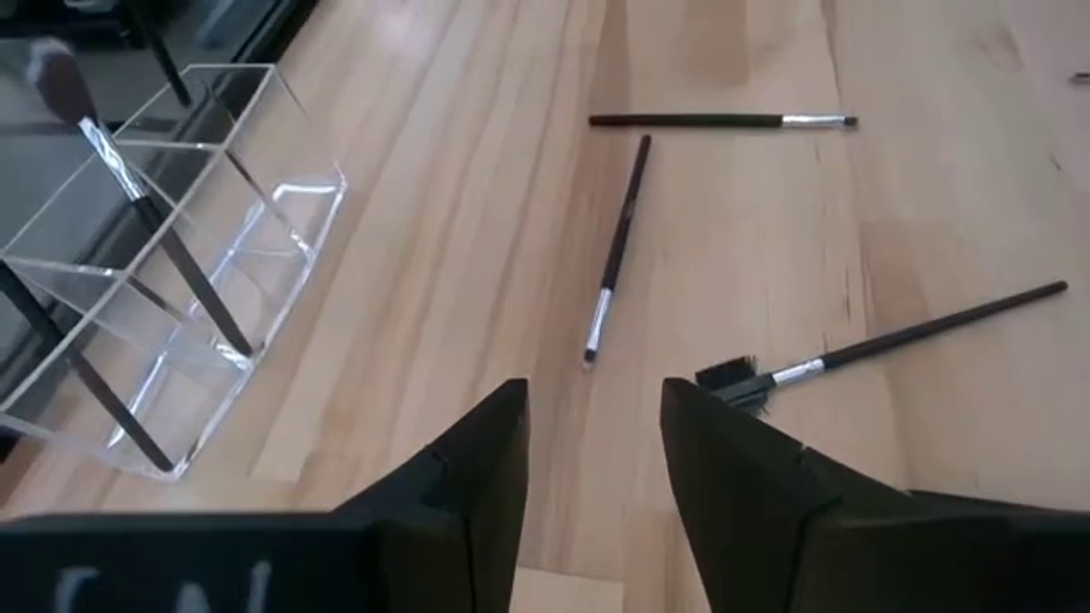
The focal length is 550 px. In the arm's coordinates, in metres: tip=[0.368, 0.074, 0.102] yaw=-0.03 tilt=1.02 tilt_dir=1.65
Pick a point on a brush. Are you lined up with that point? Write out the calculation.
Brush: pixel (617, 239)
Going straight down, the gripper lands at: (633, 551)
Error right in the image ~ 0.007 m, after correcting for the viewing angle (in raw pixels, the point is left of the landing spot)
Error up in the image ~ 0.138 m
Image right, in the arm's axes = (cos(yaw), sin(yaw)) = (cos(-0.03), sin(-0.03)) = (1.000, -0.030)
Image up, in the arm's axes = (-sin(yaw), cos(yaw)) = (0.030, 1.000)
Move = error right * image right + error up * image up = 0.007 * (1.000, -0.030) + 0.138 * (0.030, 1.000) = (0.011, 0.138) m
Target = tip + move = (0.368, 0.074) + (0.011, 0.138) = (0.379, 0.212) m
Distance to move = sqrt(0.011**2 + 0.138**2) = 0.138 m
Lined up (within 0.02 m)? 0.138 >= 0.02, so no
